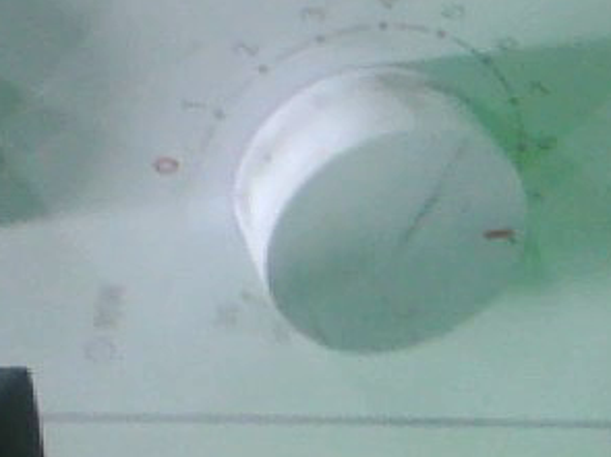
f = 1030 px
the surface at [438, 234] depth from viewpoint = 13.3 centimetres
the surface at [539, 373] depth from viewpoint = 17.2 centimetres
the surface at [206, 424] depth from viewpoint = 16.5 centimetres
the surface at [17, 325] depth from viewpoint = 14.7 centimetres
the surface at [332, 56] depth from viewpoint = 13.2 centimetres
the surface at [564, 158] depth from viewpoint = 14.8 centimetres
